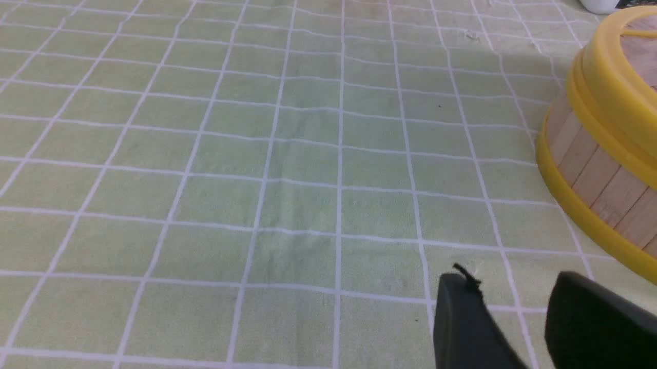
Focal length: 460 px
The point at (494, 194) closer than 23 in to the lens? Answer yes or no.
yes
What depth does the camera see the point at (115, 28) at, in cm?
41.5 cm
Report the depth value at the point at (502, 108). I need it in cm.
38.7 cm
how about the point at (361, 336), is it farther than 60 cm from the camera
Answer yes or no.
no
